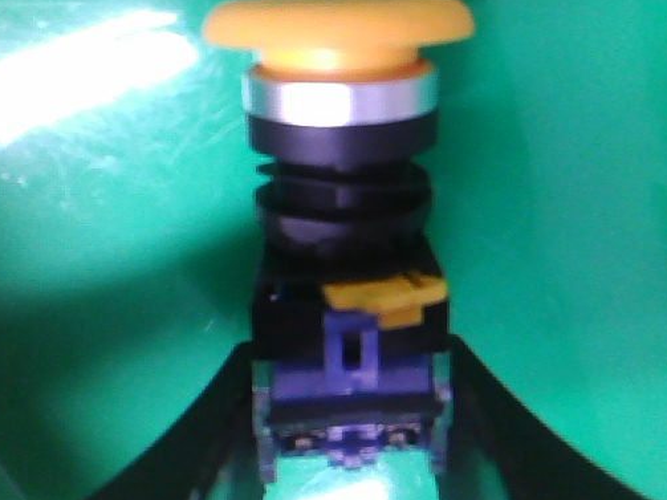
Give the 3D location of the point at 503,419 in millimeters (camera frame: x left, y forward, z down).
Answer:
(-22, 86, 22)

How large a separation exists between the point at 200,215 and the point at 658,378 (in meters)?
0.102

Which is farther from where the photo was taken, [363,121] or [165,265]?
[165,265]

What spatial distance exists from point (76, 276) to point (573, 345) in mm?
98

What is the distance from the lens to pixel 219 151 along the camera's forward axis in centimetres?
11.2

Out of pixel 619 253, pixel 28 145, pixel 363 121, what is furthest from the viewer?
pixel 619 253

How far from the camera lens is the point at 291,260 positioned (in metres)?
0.098

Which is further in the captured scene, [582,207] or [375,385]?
[582,207]

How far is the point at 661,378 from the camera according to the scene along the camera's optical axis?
0.140 meters

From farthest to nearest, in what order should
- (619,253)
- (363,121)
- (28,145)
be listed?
(619,253)
(28,145)
(363,121)

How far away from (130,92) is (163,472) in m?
0.061

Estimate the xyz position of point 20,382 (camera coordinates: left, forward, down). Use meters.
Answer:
(0.057, 0.124, 0.024)

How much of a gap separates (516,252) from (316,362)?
51 millimetres

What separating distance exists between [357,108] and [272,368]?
3.9cm

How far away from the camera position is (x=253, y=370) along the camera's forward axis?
98 mm

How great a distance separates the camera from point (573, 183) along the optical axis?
0.122 m

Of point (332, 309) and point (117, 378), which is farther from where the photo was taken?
point (117, 378)

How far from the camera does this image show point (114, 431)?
13.0 cm

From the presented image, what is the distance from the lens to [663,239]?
0.420 ft

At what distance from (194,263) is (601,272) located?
0.261 ft

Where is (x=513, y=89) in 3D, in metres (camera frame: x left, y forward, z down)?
(-0.032, 0.114, -0.029)

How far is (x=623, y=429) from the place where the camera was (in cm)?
14.3

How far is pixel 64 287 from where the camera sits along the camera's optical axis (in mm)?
118
